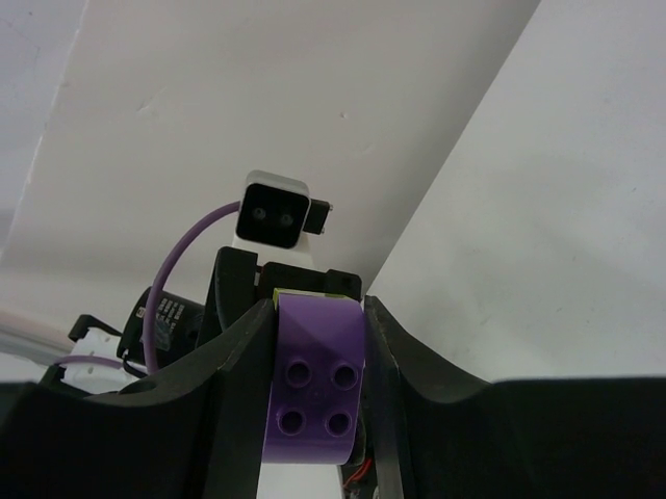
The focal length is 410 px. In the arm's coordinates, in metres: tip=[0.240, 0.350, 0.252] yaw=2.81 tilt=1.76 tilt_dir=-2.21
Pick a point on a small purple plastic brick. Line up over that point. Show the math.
Small purple plastic brick: at (319, 356)
Going straight down, the gripper lands at: (320, 305)
Gap right in the image ~ -0.007 m
Gap up in the image ~ -0.017 m
Image right, in the arm's axes = (cos(yaw), sin(yaw)) = (cos(2.81), sin(2.81)) = (-0.946, 0.326)
Image up, in the arm's axes = (-sin(yaw), cos(yaw)) = (-0.326, -0.946)
Move = gap right * image right + gap up * image up = -0.007 * (-0.946, 0.326) + (-0.017) * (-0.326, -0.946) = (0.012, 0.014) m
Goal = tip + move = (0.240, 0.350) + (0.012, 0.014) = (0.252, 0.364) m
Length of the move = sqrt(0.012**2 + 0.014**2) = 0.018 m
Lined up to begin with (within 0.02 m)? 0.018 < 0.02, so yes
